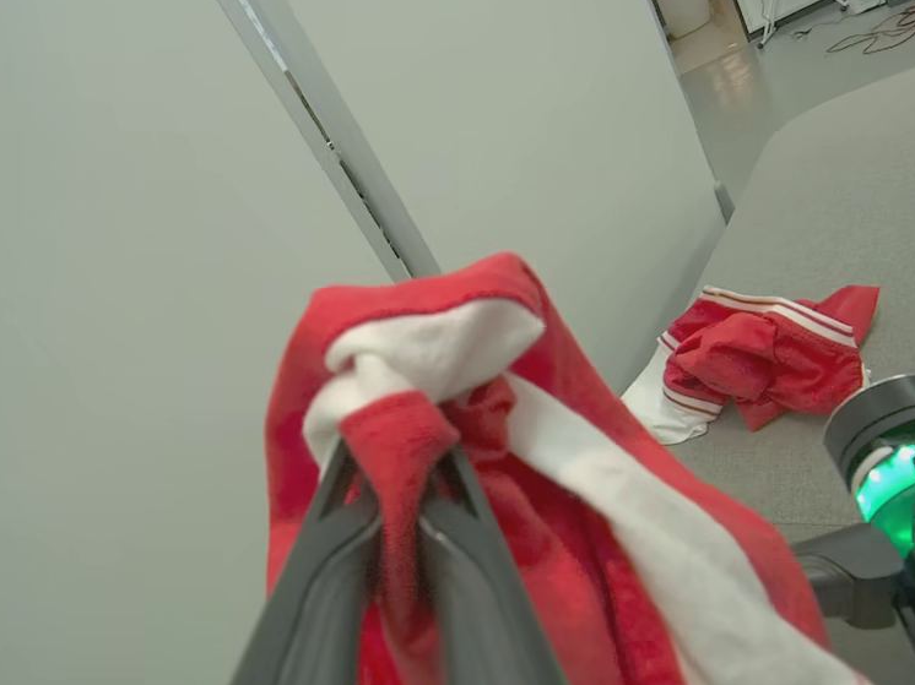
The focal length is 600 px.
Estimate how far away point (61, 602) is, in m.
0.502
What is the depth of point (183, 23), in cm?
58.7
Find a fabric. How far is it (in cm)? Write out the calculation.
Position in the image: (758, 352)
Edge pixels: (750, 296), (751, 430)
Apparent span = √((751 - 750)² + (430 - 296)²) = 134 px
Real span ≈ 12.1 cm
Distance from the camera = focal length × real span / apparent span = 600 × 12.1 / 134 = 54.2 cm
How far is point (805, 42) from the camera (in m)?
2.804
